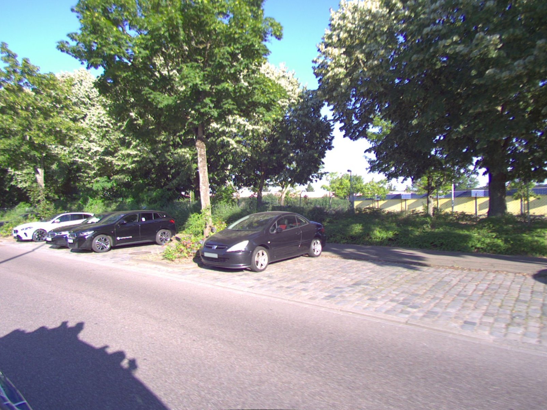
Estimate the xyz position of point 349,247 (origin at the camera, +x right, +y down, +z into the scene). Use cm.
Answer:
(268, 145, 1218)

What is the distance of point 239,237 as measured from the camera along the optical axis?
823cm

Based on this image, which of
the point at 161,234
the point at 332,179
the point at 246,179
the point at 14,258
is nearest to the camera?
the point at 14,258

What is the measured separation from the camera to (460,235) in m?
11.0

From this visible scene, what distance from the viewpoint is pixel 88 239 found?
40.8ft

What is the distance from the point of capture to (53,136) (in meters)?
20.8

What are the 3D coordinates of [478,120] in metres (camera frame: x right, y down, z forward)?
(5.83, -2.35, 9.93)

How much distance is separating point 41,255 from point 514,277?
49.6ft

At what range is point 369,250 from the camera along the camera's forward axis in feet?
36.3

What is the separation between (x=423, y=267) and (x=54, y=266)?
1009cm

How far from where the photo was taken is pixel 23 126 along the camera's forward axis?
17.8m

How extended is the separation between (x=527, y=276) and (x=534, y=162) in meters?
6.22

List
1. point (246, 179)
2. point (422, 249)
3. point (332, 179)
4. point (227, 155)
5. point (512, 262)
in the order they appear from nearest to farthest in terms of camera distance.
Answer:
point (512, 262) < point (422, 249) < point (227, 155) < point (246, 179) < point (332, 179)

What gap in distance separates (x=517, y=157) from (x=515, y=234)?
2.60 metres

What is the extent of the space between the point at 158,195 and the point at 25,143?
26.0ft

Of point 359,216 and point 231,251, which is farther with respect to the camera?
point 359,216

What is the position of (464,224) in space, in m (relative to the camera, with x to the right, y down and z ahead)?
(6.68, 0.66, 12.18)

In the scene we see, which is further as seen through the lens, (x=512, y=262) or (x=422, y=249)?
(x=422, y=249)

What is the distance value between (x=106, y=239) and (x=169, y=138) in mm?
9131

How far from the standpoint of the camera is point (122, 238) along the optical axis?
531 inches

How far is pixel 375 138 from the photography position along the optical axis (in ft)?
86.0

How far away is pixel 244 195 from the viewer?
750 inches

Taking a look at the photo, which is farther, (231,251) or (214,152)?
(214,152)
